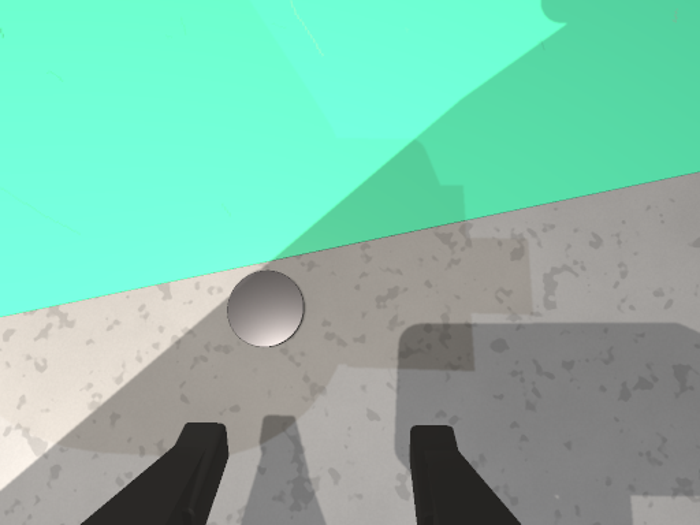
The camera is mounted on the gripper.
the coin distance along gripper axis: 5.9 centimetres
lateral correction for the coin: Left
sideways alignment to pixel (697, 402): Right by 11.4 centimetres
